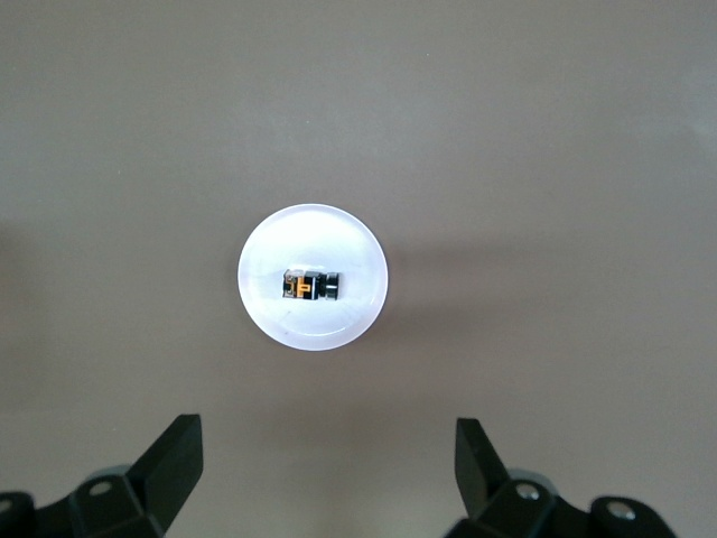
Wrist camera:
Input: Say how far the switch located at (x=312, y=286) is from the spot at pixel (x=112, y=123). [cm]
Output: 31.2 centimetres.
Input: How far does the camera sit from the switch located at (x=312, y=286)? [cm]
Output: 51.8 centimetres.
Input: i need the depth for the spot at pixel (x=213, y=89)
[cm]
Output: 51.3 centimetres.
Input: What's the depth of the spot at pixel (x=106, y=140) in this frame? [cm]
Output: 52.4 centimetres.
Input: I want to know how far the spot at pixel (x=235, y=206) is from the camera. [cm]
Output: 53.8 centimetres.
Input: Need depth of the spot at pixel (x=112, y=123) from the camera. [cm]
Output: 52.1 centimetres.
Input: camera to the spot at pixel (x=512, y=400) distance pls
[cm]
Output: 57.9 centimetres.
